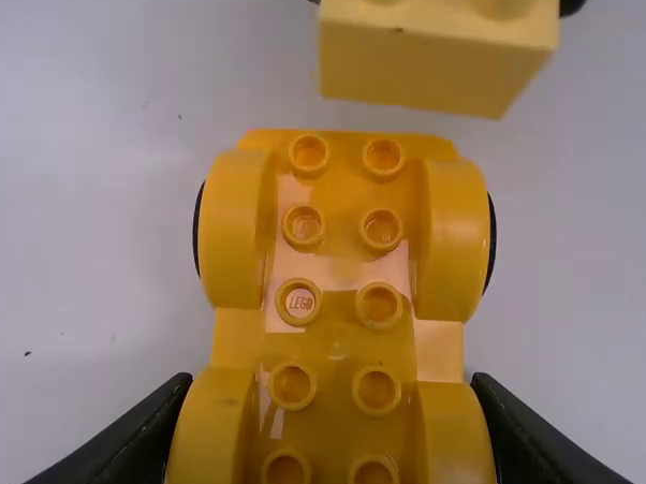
Input: Compared with the spot at pixel (x=456, y=171), is the spot at pixel (x=170, y=192) closer to the camera? Answer yes or no.
Output: No.
Input: Compared with the spot at pixel (x=83, y=346), is the spot at pixel (x=349, y=254) closer to the camera? Answer yes or no.
Output: Yes.
Input: Compared with the spot at pixel (x=400, y=396), is the spot at pixel (x=30, y=23) closer to the camera? Answer yes or no.
Output: No.
Input: How far off is the spot at pixel (x=295, y=48) from whoever took this picture? Tell me briefly.
Output: 124 mm from the camera.
